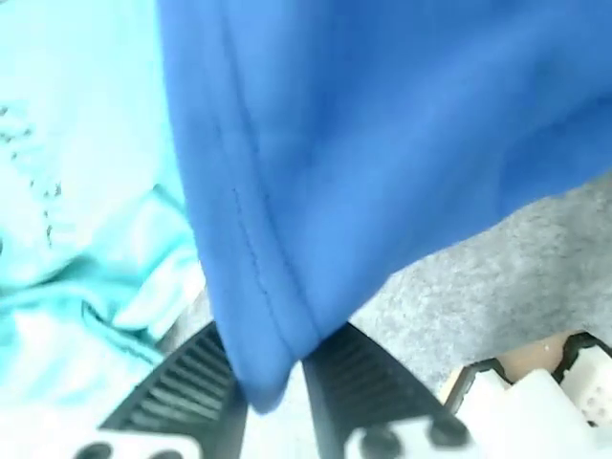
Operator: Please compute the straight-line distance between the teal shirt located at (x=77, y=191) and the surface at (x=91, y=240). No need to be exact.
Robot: 23 millimetres
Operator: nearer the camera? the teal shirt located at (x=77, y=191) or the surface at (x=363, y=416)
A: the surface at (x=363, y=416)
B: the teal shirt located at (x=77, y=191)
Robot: A
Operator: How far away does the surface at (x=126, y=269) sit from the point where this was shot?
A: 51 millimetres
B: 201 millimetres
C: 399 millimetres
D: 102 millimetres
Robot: B
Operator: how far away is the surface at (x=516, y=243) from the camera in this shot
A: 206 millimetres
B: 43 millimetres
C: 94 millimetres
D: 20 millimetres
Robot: A
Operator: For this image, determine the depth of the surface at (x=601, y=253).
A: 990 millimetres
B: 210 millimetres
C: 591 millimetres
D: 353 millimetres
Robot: B
